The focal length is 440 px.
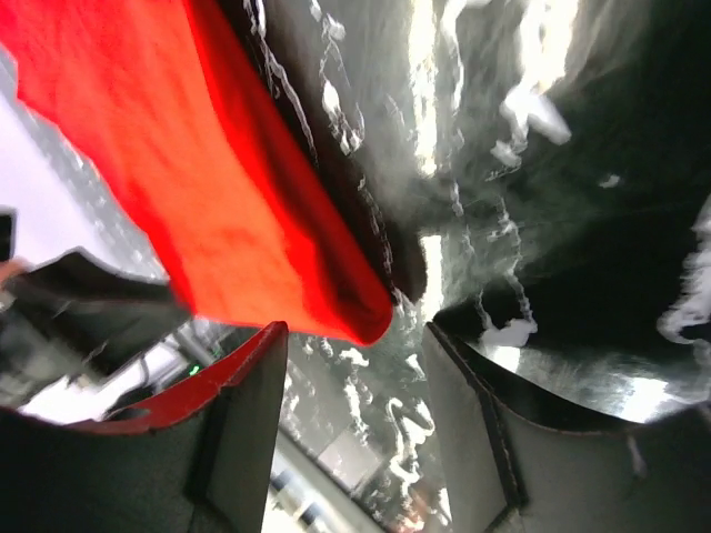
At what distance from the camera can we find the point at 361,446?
308mm

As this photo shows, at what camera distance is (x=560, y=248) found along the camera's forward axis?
92 millimetres

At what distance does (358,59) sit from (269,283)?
4.09 inches

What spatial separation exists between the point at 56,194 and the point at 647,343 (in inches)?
32.67

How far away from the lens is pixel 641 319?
88 mm

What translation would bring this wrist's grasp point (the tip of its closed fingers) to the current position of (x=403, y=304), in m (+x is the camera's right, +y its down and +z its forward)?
(0.017, -0.008, 0.003)

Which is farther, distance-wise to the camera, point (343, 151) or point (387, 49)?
point (343, 151)

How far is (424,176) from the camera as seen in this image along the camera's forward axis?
108mm

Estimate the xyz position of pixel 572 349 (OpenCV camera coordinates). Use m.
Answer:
(0.053, 0.019, 0.107)

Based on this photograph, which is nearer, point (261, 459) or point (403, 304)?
point (261, 459)

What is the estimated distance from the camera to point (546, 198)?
0.09 metres

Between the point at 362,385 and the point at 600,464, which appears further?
the point at 362,385

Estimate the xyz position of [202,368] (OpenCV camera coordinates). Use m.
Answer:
(-0.243, 0.150, 0.670)

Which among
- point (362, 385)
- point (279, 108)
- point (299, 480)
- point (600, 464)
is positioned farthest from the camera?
point (299, 480)

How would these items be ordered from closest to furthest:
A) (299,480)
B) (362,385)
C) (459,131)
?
(459,131) < (362,385) < (299,480)

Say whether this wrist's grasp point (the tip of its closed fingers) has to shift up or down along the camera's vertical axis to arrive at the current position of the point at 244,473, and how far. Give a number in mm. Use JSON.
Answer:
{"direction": "down", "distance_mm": 25}

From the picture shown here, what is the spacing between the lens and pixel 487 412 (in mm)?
79

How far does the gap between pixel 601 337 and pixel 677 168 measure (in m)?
0.04

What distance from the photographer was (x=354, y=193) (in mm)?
134

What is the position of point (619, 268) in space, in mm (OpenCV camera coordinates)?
(51, -1, 85)

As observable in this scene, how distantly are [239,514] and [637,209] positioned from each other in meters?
0.10

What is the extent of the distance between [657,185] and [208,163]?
5.95 inches

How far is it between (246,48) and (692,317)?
0.434ft

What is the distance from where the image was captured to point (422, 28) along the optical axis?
0.09m

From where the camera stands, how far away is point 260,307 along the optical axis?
0.666ft

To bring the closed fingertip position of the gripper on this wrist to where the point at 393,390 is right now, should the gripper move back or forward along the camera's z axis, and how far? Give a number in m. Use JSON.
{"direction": "forward", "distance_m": 0.054}

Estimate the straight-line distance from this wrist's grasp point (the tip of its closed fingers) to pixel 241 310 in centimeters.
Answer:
10.2
